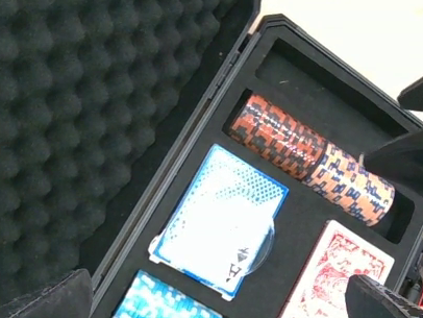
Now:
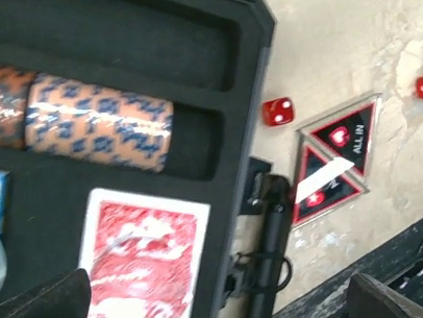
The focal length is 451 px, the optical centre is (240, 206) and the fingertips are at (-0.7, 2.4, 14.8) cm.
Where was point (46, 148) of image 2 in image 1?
[318, 183]
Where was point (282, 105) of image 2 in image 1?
out of view
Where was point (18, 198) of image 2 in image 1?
[287, 207]
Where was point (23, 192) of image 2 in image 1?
[291, 205]
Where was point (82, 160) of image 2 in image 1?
[332, 199]
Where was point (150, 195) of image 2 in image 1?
[361, 238]
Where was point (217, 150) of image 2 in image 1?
[402, 227]
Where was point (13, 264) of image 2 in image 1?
[273, 249]
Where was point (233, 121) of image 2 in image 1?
[419, 212]
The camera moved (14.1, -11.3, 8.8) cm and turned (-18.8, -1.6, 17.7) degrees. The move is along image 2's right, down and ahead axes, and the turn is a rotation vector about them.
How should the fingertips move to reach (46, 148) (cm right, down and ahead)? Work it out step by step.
In image 1: (318, 183)
Lens distortion: small
With the camera's turn undone = (318, 183) rotated by (18.8, 1.6, -17.7) degrees = (302, 0)
Disparity in x = 302 − 46 = 256 px
Pixels from centre = 302 − 240 = 62 px
Depth = (focal length × move right − pixels from centre × move ahead) ÷ disparity = (451 × 14.1 − 62 × 8.8) ÷ 256 = (6359.1 − 545.6) ÷ 256 = 5813.5 ÷ 256 = 22.7 cm
Right of the camera = (x − centre x) × depth ÷ focal length = (46 − 240) × 22.7 ÷ 451 = -9.8 cm
Down from the camera = (y − centre y) × depth ÷ focal length = (148 − 206) × 22.7 ÷ 451 = -2.9 cm
Offset = (right, down, depth) − fingertips = (-9.8, -2.9, 22.7) − (-0.7, 2.4, 14.8) = (-9.1, -5.3, 7.9) cm
Would the fingertips close on that exact spot? no
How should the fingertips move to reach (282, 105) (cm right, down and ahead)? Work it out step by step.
In image 1: out of view, so can't triangulate
Depth ≈ 30.5 cm
Right of the camera = (x − centre x) × depth ÷ focal length = (282 − 240) × 30.5 ÷ 451 = 2.8 cm
Down from the camera = (y − centre y) × depth ÷ focal length = (105 − 206) × 30.5 ÷ 451 = -6.8 cm
Offset = (right, down, depth) − fingertips = (2.8, -6.8, 30.5) − (-0.7, 2.4, 14.8) = (3.5, -9.2, 15.7) cm
Would the fingertips close on that exact spot? no
